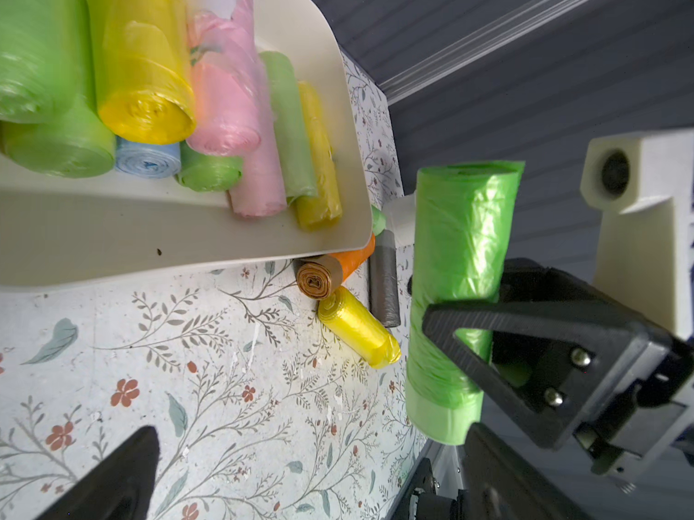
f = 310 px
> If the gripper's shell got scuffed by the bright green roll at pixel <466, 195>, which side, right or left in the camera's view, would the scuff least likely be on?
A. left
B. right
A
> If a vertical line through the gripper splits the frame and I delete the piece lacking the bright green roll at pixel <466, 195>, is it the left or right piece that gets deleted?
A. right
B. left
B
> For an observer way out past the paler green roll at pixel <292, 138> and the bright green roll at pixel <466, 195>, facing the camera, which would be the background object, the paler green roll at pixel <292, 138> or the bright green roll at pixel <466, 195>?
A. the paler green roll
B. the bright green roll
B
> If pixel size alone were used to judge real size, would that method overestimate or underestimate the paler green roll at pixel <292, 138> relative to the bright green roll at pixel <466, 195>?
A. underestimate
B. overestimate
A
